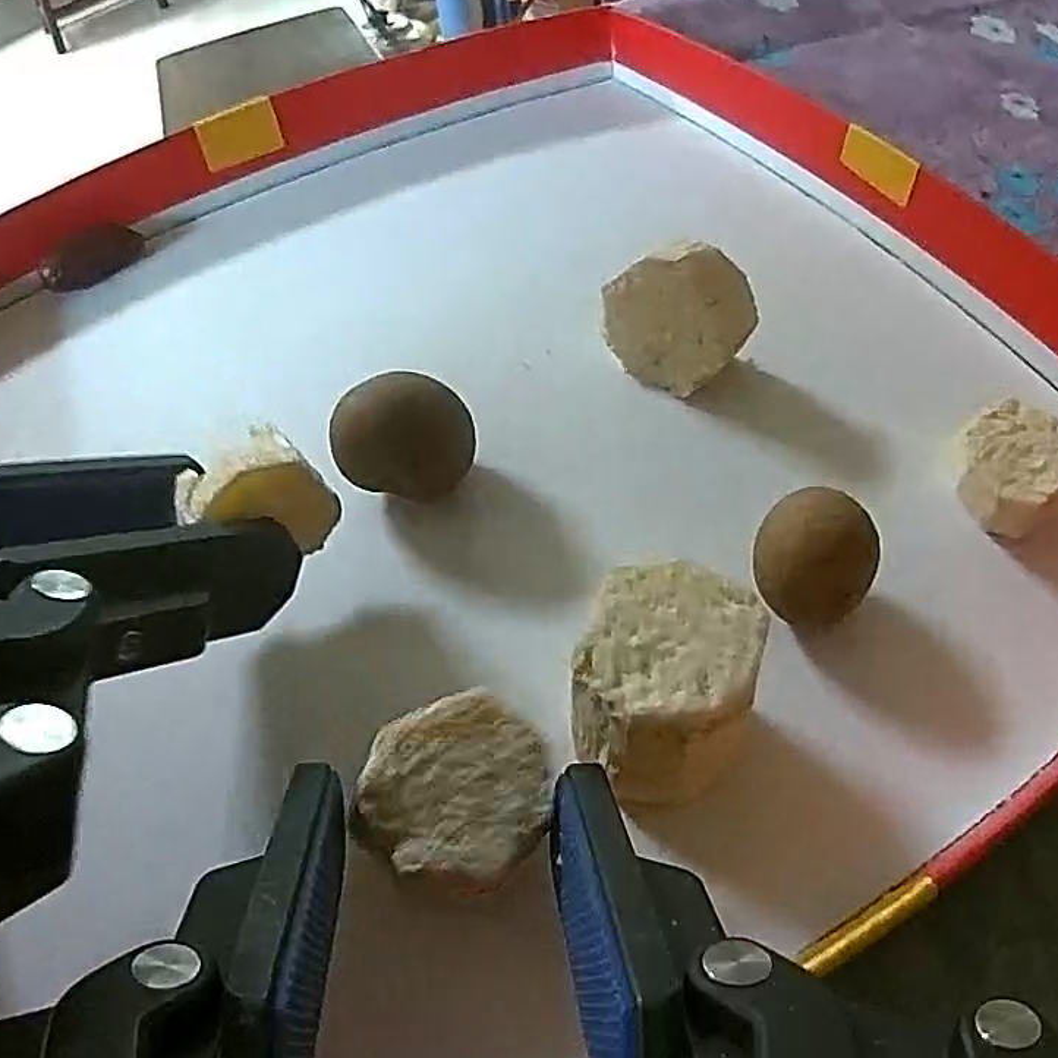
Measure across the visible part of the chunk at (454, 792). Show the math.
Real span ~ 2.5 cm
Edge pixels: (422, 877), (491, 695)
Apparent span = sqrt((491 - 422)**2 + (877 - 695)**2) = 195 px
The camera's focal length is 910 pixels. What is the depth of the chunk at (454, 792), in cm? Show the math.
Depth = focal length * real span / apparent span = 910 * 2.5 / 195 = 11.7 cm
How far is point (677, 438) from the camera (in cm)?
17.2
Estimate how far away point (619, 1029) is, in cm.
7.1
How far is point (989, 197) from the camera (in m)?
0.224
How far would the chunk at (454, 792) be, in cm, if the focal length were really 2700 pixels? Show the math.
Depth = focal length * real span / apparent span = 2700 * 2.5 / 195 = 34.6 cm
